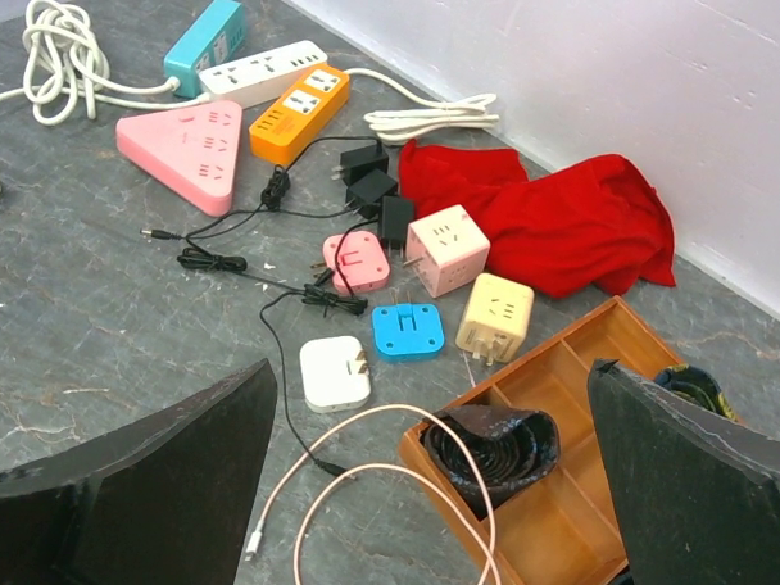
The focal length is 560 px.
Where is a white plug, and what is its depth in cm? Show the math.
Position in the image: (253, 80)
Edges: (208, 93), (326, 59)
Size in the image = sqrt((326 - 208)**2 + (93 - 59)**2) = 123 px
Real size ~ 15.4 cm
Distance from the camera = focal length * real size / size in the image = 560 * 15.4 / 123 = 70.1 cm
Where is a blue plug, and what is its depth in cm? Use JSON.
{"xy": [211, 39], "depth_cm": 65.4}
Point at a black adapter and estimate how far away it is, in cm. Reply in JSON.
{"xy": [377, 186], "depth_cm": 60.0}
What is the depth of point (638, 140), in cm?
64.2
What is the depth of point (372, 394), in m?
0.494
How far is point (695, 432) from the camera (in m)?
0.092
